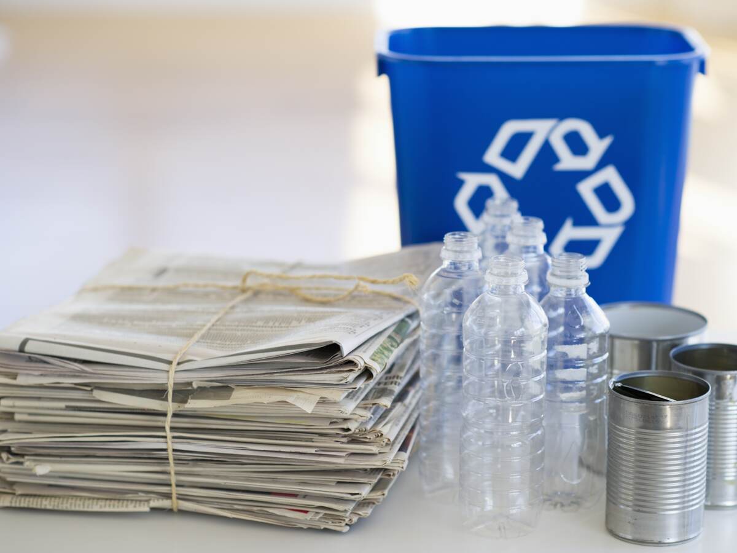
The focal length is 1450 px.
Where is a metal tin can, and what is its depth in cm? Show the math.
Pixel: (656, 456)
Endpoints: (652, 543), (661, 371)
Size in pixels = √((661 - 652)² + (543 - 371)²) = 172 px
Actual size ≈ 12.4 cm
Distance from the camera = focal length · actual size / size in pixels = 1450 · 12.4 / 172 = 104.5 cm
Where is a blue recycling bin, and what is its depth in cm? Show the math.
Pixel: (549, 137)
Endpoints: (379, 71), (682, 182)
Size in pixels = √((682 - 379)² + (182 - 71)²) = 323 px
Actual size ≈ 30.3 cm
Distance from the camera = focal length · actual size / size in pixels = 1450 · 30.3 / 323 = 136.0 cm
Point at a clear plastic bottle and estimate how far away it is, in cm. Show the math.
Pixel: (504, 405)
Endpoints: (500, 535), (506, 257)
Size in pixels = √((506 - 500)² + (535 - 257)²) = 278 px
Actual size ≈ 21.0 cm
Distance from the camera = focal length · actual size / size in pixels = 1450 · 21.0 / 278 = 109.5 cm
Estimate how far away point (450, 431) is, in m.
1.163
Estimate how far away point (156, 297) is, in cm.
124.3
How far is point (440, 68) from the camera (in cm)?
132.5
